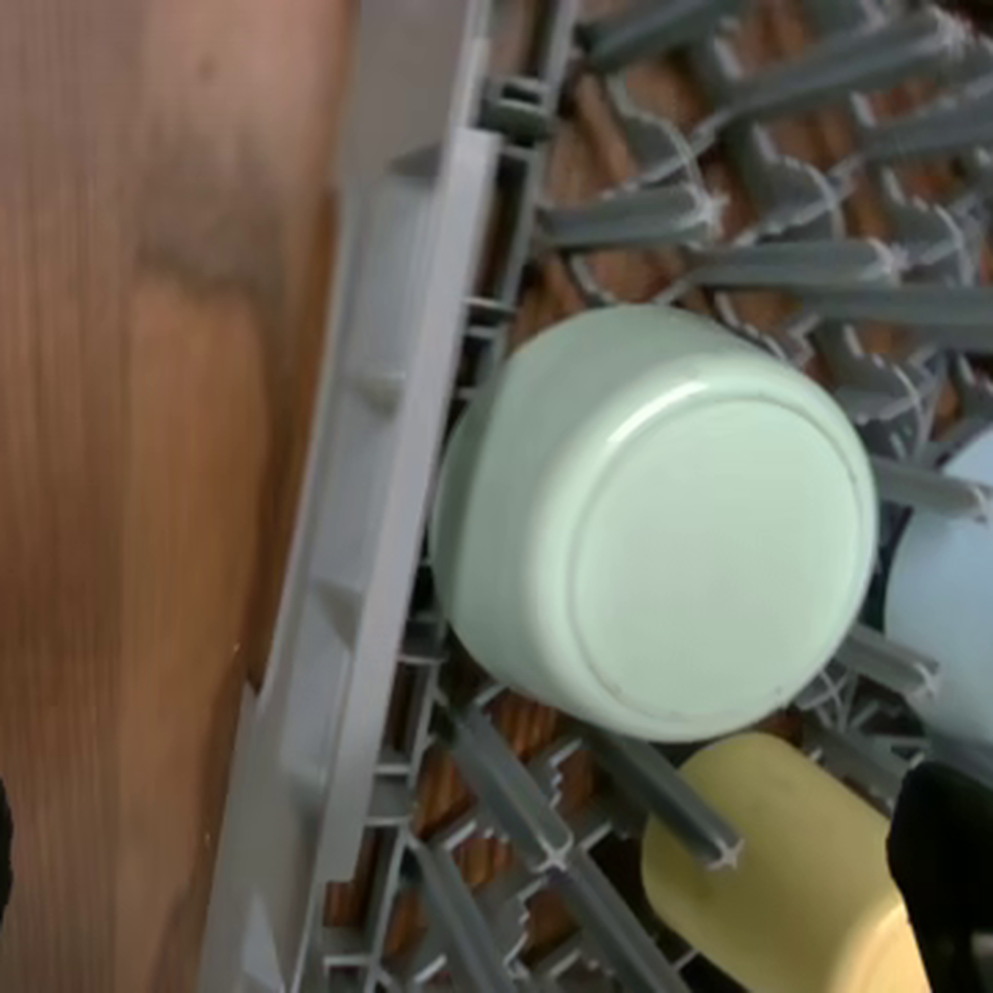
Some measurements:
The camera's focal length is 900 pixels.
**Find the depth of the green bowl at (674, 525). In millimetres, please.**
around 206 millimetres

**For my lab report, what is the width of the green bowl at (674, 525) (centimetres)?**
around 11.1 centimetres

